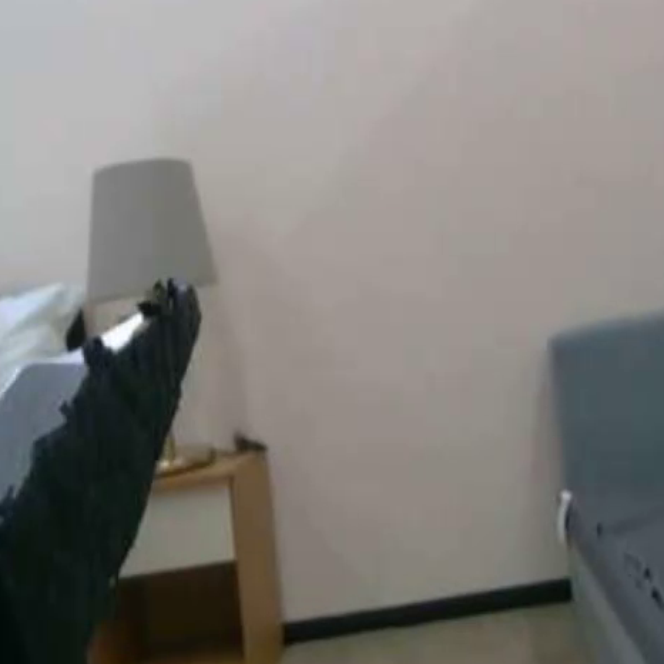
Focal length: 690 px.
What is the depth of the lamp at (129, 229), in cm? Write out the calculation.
Real size ~ 26.5 cm
Edges: (90, 235), (202, 219)
Size in pixels = sqrt((202 - 90)**2 + (235 - 219)**2) = 113 px
Depth = focal length * real size / size in pixels = 690 * 26.5 / 113 = 161.8 cm
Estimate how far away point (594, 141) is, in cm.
194.8
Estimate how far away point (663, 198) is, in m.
1.944
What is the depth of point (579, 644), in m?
1.715
